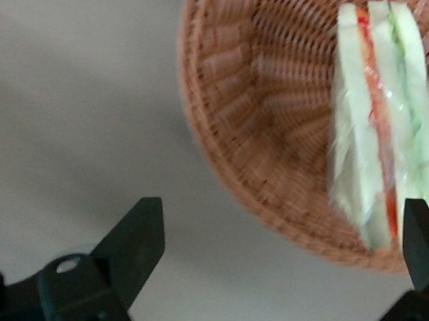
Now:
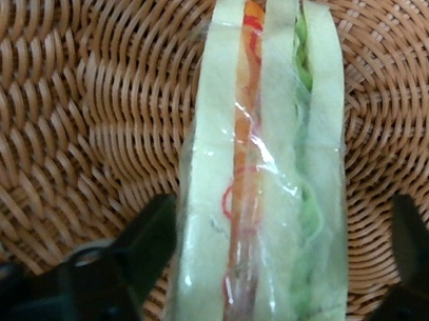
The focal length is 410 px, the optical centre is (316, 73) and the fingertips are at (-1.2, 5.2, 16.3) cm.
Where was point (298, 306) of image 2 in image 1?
[417, 162]
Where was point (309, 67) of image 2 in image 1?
[400, 42]
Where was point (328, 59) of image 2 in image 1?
[411, 35]
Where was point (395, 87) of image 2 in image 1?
out of view
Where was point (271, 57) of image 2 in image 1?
[378, 40]
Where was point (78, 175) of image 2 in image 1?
[262, 130]
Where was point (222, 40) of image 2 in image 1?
[348, 34]
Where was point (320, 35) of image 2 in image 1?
[404, 21]
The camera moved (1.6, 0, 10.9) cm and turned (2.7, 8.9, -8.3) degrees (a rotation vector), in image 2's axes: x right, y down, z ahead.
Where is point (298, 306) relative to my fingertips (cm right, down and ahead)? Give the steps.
Match in image 1: (417, 162)
Lens distortion: small
With the camera's turn undone = (417, 162) rotated by (-2.7, -8.9, 8.3) degrees = (337, 189)
Shift in y = 189 − 306 = -117 px
Pixels from centre = 189 − 73 = 116 px
Depth = (focal length × move down − pixels from centre × move ahead) ÷ shift = (410 × 0 − 116 × 10.9) ÷ (-117) = (0 − 1264.4) ÷ (-117) = -1264.4 ÷ (-117) = 10.8 cm
Right of the camera = (x − centre x) × depth ÷ focal length = (298 − 316) × 10.8 ÷ 410 = -0.5 cm
Down from the camera = (y − centre y) × depth ÷ focal length = (306 − 73) × 10.8 ÷ 410 = 6.1 cm
Offset = (right, down, depth) − fingertips = (-0.5, 6.1, 10.8) − (-1.2, 5.2, 16.3) = (0.7, 0.9, -5.5) cm
Between the fingers? no
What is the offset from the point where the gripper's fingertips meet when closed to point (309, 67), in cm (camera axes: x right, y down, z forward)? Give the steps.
Match in image 1: (400, 42)
Lens distortion: small
With the camera's turn undone = (400, 42) rotated by (-2.7, -8.9, 8.3) degrees = (337, 69)
Shift in x = 337 − 309 = 28 px
Pixels from centre = 337 − 316 = 21 px
Depth = (focal length × move right − pixels from centre × move ahead) ÷ shift = (410 × 1.6 − 21 × 10.9) ÷ 28 = (656 − 228.9) ÷ 28 = 427.1 ÷ 28 = 15.3 cm
Right of the camera = (x − centre x) × depth ÷ focal length = (309 − 316) × 15.3 ÷ 410 = -0.3 cm
Down from the camera = (y − centre y) × depth ÷ focal length = (67 − 73) × 15.3 ÷ 410 = -0.2 cm
Offset = (right, down, depth) − fingertips = (-0.3, -0.2, 15.3) − (-1.2, 5.2, 16.3) = (0.9, -5.4, -1.0) cm
Between the fingers? no
